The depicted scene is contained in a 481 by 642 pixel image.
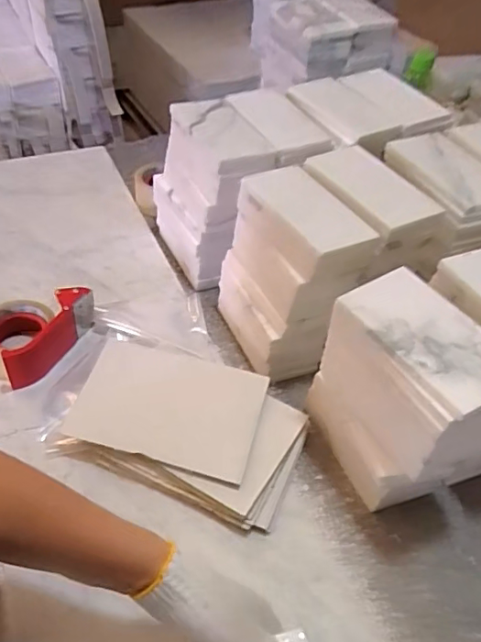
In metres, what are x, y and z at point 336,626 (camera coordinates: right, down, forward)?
(0.087, 0.277, 0.467)

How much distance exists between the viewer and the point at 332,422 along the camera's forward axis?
58.6 cm

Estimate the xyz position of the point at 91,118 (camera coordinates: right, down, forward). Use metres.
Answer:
(-0.505, -0.653, 1.868)

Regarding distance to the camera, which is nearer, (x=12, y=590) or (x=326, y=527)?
(x=12, y=590)

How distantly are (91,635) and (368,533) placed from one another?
297 mm

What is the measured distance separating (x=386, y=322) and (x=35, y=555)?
0.343 meters

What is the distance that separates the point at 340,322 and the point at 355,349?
1.13 inches

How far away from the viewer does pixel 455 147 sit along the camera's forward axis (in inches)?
29.70

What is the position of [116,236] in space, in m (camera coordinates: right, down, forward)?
(-0.198, -0.128, 0.864)

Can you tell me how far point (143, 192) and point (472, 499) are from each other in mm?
669

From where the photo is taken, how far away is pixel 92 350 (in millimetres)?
661

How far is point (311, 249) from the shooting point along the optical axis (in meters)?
0.582

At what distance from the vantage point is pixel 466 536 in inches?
22.58

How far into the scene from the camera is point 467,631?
494mm

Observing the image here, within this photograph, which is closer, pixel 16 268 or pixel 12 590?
pixel 12 590

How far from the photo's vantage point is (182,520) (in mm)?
523

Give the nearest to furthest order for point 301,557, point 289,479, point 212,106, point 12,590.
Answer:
point 12,590 < point 301,557 < point 289,479 < point 212,106

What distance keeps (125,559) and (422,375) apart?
274 millimetres

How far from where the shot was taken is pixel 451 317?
19.47 inches

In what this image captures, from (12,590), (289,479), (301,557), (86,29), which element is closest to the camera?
(12,590)

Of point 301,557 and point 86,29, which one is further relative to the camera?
point 86,29

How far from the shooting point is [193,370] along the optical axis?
2.062ft

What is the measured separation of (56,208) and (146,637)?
70.9cm
